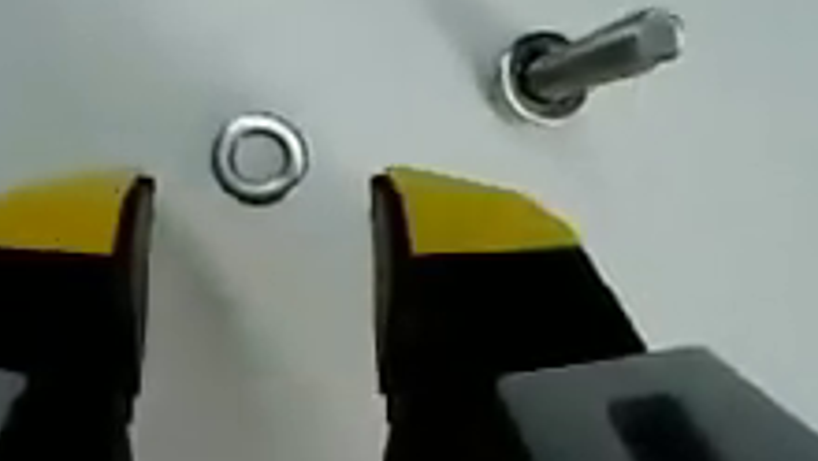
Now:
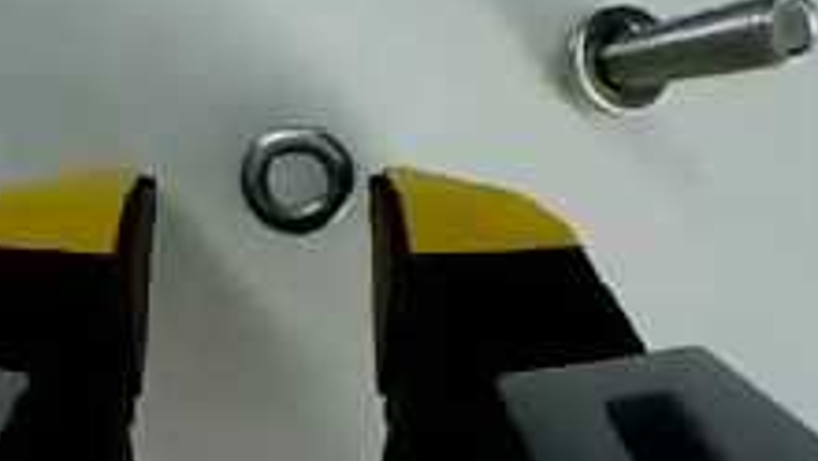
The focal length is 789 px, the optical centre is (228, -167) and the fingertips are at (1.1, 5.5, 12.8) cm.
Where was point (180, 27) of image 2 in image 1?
[171, 32]
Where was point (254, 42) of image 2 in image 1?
[233, 55]
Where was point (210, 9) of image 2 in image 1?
[196, 26]
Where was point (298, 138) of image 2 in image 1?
[263, 124]
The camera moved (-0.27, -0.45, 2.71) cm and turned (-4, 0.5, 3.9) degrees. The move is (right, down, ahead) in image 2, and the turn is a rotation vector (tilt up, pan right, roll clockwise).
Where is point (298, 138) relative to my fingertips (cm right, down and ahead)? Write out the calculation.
Same point in image 1: (263, 124)
Lens distortion: large, but it mostly cancels out here
Corrected for the turn = (263, 124) rotated by (4, -0.5, -3.9) degrees = (273, 60)
Parallax in y = 60 - 138 = -78 px
Pixels from centre = 60 - (-167) = 227 px
Depth = (focal length × move down - pixels from centre × move ahead) / parallax = (789 × (-0.45) - 227 × 2.71) / (-78) = (-355.05 - 615.17) / (-78) = -970.22 / (-78) = 12.4 cm
Right of the camera ≈ 1.2 cm
Down from the camera ≈ 5.1 cm
From the fingertips = (right, down, depth) - fingertips = (1.2, 5.1, 12.4) - (1.1, 5.5, 12.8) = (0.1, -0.4, -0.4) cm
Between the fingers? yes
